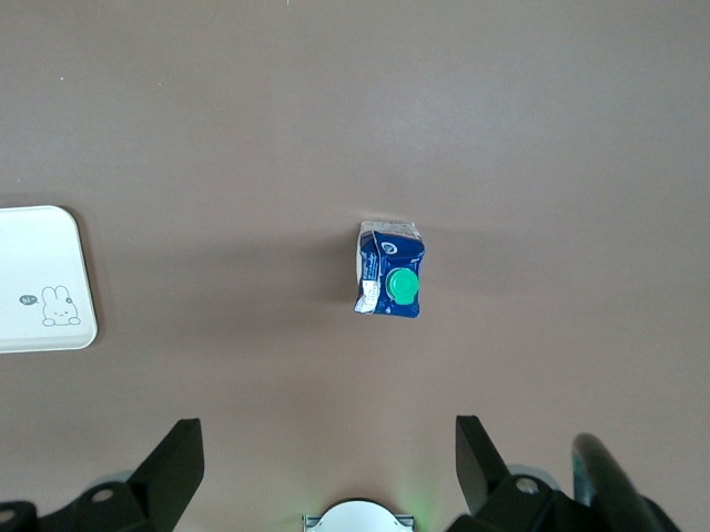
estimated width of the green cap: 3.1 centimeters.
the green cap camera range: 42.1 centimeters.
